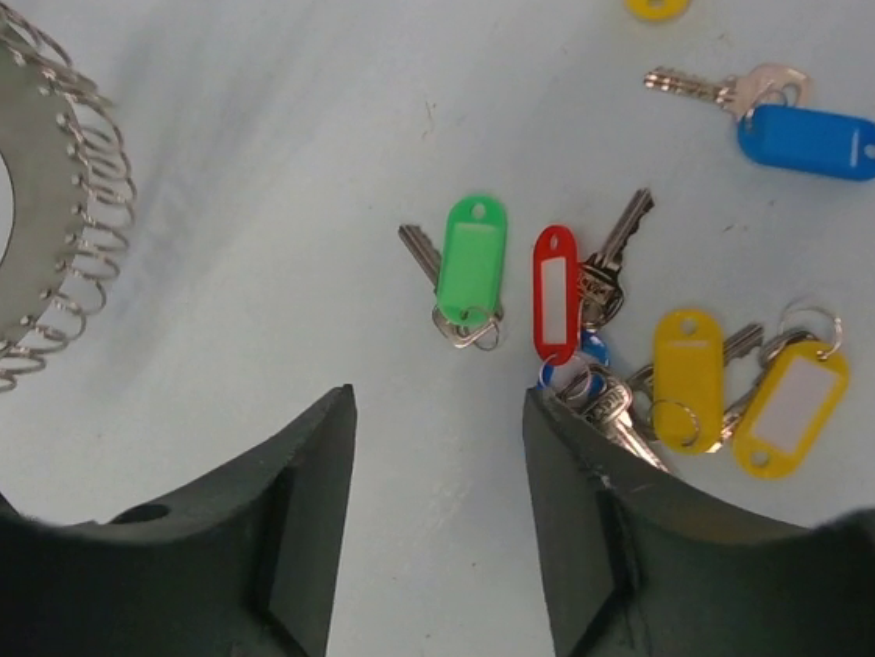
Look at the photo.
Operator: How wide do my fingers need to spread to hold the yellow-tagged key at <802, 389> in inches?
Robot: 0.9 inches
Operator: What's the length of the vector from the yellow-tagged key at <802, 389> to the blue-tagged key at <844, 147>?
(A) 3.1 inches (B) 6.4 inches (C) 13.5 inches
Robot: (A) 3.1 inches
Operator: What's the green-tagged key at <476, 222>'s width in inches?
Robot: 0.9 inches
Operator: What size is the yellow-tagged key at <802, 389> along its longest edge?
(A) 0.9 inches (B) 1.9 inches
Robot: (B) 1.9 inches
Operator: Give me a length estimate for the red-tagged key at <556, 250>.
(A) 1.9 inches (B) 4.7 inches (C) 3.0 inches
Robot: (A) 1.9 inches
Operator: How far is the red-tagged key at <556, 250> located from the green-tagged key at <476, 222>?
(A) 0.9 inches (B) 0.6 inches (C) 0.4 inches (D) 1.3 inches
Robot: (D) 1.3 inches
